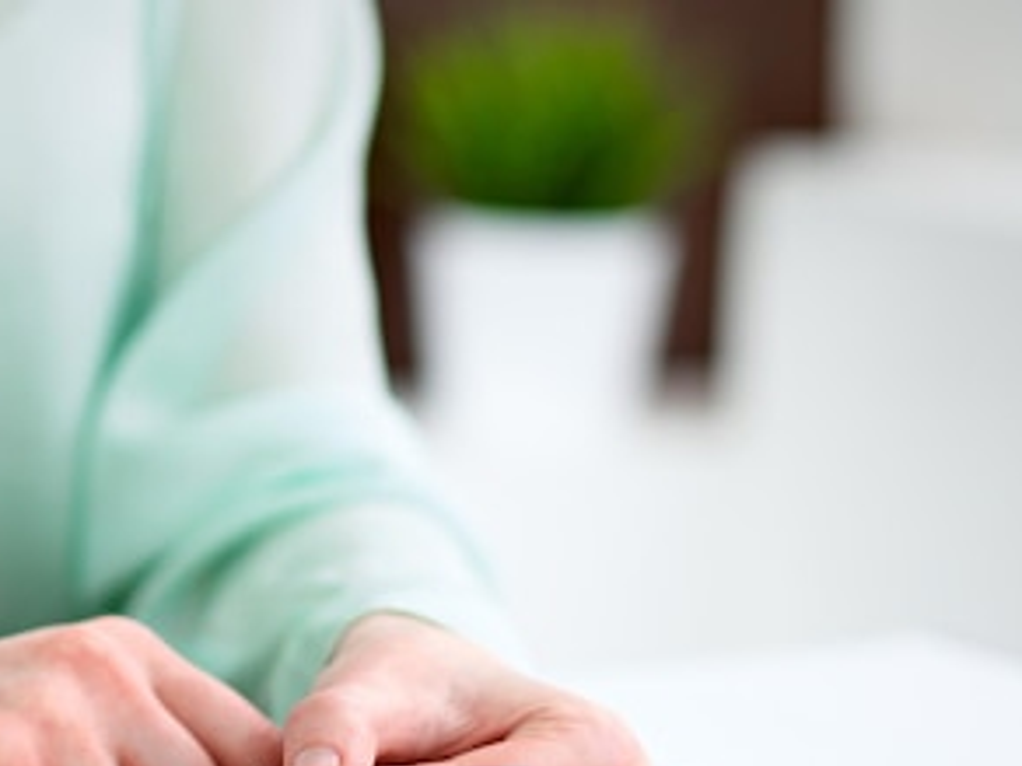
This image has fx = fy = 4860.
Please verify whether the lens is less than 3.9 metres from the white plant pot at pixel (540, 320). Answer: Yes.
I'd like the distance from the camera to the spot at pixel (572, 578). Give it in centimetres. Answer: 251.3 centimetres.
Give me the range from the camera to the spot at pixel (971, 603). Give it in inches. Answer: 87.7 inches.
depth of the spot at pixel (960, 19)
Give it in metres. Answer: 2.422 metres.
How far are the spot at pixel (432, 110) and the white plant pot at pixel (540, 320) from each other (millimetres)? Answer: 136 millimetres.
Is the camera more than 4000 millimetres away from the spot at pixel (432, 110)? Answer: No.
